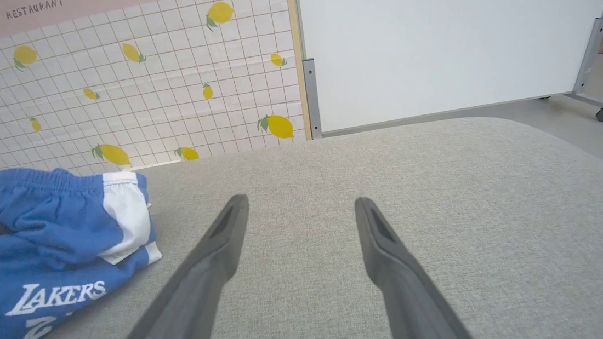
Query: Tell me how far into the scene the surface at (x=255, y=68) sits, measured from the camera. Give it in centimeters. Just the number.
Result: 82
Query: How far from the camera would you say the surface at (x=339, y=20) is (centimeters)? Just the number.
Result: 93
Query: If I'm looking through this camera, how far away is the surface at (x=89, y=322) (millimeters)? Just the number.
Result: 190
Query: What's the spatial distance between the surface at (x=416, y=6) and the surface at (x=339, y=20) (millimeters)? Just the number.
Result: 263
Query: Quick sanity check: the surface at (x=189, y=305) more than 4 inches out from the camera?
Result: No
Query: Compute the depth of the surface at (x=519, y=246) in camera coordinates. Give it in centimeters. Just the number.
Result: 20
